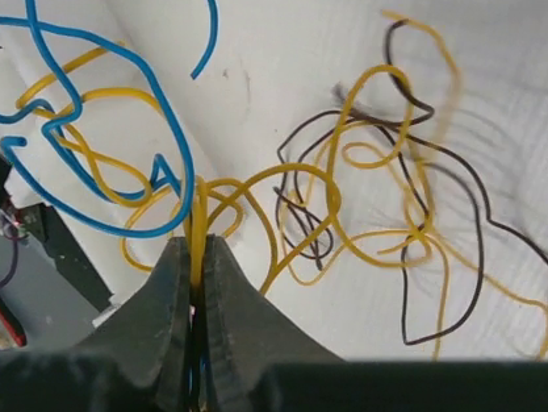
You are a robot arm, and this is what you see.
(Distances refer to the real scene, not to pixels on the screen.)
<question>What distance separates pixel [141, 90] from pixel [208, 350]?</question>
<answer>Somewhere around 29.8 cm.</answer>
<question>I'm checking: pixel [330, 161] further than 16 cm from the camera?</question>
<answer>yes</answer>
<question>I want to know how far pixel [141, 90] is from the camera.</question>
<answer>Roughly 34.8 cm from the viewpoint.</answer>
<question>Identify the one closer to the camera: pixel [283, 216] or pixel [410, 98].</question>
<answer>Looks like pixel [410, 98].</answer>
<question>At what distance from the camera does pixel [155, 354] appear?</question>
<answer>The depth is 7.3 cm.</answer>
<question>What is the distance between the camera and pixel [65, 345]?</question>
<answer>About 78.1 cm from the camera.</answer>
